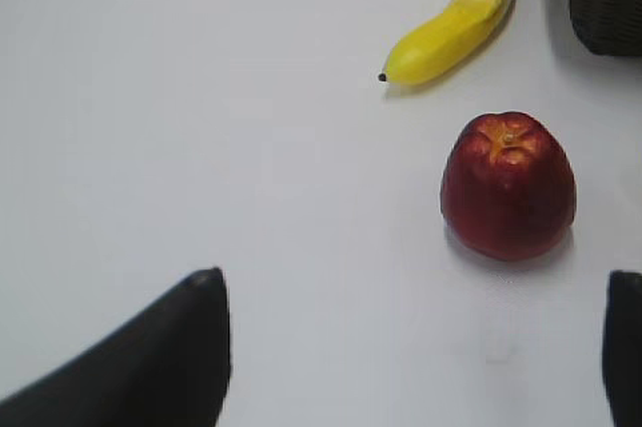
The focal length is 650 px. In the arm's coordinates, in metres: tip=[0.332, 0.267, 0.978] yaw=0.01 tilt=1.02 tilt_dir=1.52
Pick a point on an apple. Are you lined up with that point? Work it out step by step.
Apple: pixel (507, 184)
Spot straight below the gripper: below the picture
Gap right in the picture ≈ 0.060 m
Gap up in the picture ≈ 0.125 m
Picture right, in the arm's axes = (cos(yaw), sin(yaw)) = (cos(0.01), sin(0.01)) = (1.000, 0.010)
Picture up, in the arm's axes = (-sin(yaw), cos(yaw)) = (-0.010, 1.000)
Move = gap right × picture right + gap up × picture up = 0.060 × (1.000, 0.010) + 0.125 × (-0.010, 1.000) = (0.059, 0.126) m
New position = tip + move = (0.332, 0.267) + (0.059, 0.126) = (0.391, 0.393) m
Length of the move = √(0.059² + 0.126²) = 0.139 m
Lined up (within 0.02 m)? 0.139 ≥ 0.02, so no
